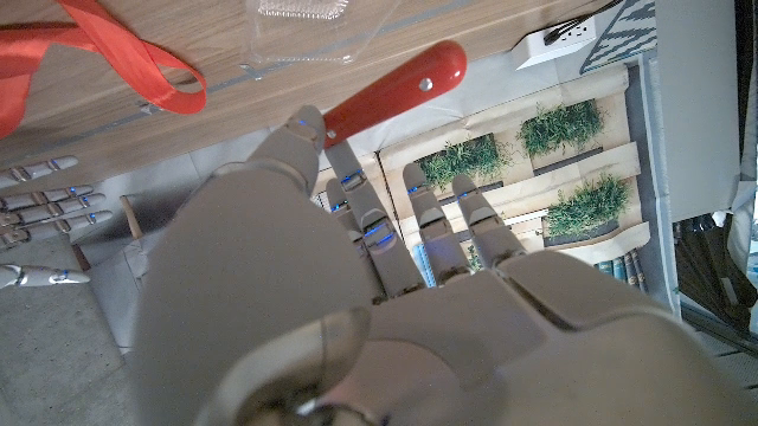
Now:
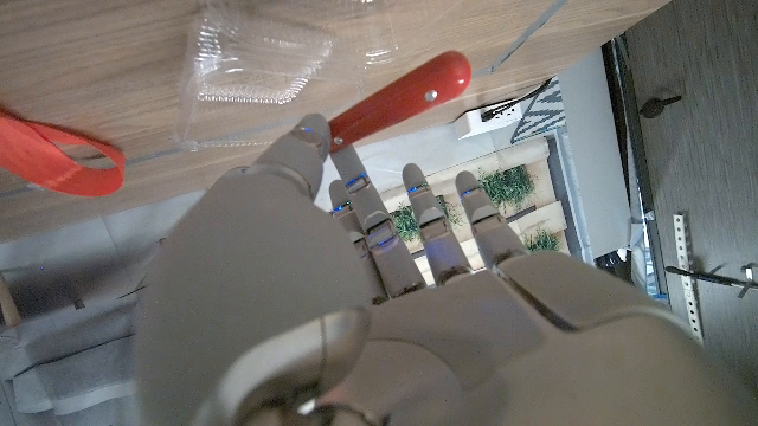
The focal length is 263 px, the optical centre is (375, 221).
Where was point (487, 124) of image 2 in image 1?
[550, 49]
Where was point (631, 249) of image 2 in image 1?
[734, 212]
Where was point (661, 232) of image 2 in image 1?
out of view
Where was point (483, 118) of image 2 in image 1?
[547, 41]
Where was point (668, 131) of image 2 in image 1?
out of view
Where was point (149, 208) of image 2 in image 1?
[223, 146]
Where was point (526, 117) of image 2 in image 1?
[603, 41]
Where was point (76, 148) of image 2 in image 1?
[172, 72]
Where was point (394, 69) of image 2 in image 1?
out of view
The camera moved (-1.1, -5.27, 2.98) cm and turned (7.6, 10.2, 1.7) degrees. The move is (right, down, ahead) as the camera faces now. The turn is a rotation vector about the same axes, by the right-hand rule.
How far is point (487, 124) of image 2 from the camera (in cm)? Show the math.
Same point in image 1: (550, 49)
Lens distortion: small, but non-square pixels can throw off triangulation
Depth ≈ 61.7 cm
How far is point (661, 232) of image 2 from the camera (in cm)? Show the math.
Same point in image 1: out of view, so can't triangulate
Depth ≈ 144.4 cm
